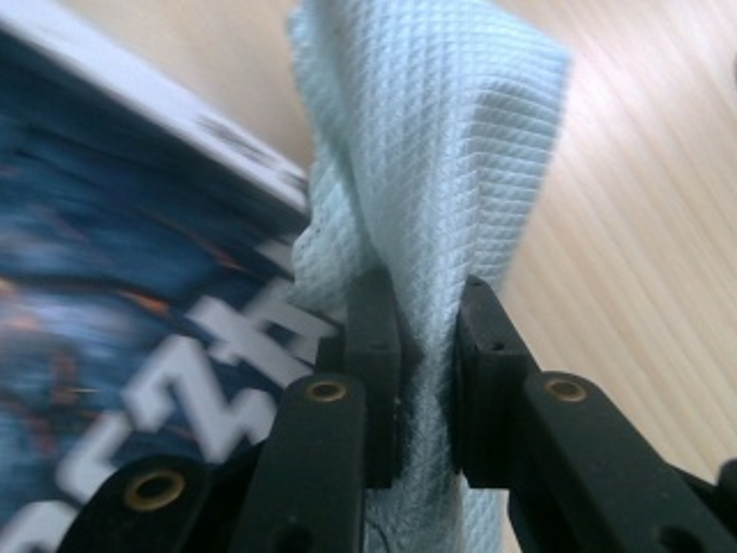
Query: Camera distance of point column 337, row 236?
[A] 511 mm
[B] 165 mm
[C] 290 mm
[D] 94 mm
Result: [D] 94 mm
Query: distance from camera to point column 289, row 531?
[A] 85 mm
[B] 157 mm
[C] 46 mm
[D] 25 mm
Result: [C] 46 mm
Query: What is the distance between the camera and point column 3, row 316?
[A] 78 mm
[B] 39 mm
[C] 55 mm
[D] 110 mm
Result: [D] 110 mm
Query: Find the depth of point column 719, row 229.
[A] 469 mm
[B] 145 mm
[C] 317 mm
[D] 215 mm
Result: [D] 215 mm
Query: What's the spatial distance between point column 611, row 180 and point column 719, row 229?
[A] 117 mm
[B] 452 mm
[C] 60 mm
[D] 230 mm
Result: [C] 60 mm
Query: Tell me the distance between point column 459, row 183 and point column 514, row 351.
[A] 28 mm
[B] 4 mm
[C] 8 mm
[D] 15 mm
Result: [A] 28 mm
